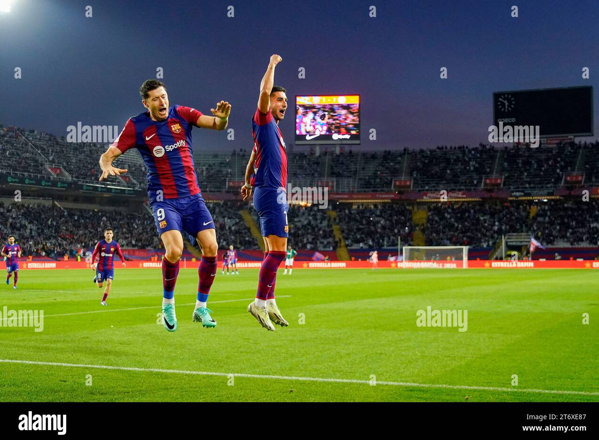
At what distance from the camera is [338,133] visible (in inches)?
2614

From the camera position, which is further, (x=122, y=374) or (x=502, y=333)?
(x=502, y=333)

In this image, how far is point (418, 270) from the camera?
58965mm

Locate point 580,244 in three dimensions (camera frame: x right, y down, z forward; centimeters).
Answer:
(2980, 261, 6882)

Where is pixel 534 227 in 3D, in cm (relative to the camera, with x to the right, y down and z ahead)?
(2624, 84, 7245)

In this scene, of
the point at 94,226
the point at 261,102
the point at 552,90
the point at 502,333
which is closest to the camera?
the point at 261,102

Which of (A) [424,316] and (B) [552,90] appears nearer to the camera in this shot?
(A) [424,316]

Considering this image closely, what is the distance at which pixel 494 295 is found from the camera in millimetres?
29174

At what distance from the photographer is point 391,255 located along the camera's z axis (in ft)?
236

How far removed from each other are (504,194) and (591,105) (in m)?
13.4

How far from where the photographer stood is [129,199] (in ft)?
152

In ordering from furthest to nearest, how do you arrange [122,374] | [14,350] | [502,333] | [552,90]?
[552,90] → [502,333] → [14,350] → [122,374]

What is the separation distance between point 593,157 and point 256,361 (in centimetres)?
7397

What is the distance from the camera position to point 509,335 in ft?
55.0

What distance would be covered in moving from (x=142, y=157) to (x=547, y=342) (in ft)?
43.7

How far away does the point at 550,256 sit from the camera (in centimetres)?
6914

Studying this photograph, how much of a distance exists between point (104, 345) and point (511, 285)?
86.0 ft

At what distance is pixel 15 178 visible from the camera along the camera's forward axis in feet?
191

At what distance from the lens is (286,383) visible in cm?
1090

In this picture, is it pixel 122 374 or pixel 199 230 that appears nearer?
pixel 199 230

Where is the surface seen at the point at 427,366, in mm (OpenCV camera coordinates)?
(2483, 2854, 12598)

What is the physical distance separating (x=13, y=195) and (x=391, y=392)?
6227cm

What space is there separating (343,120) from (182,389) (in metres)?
58.3
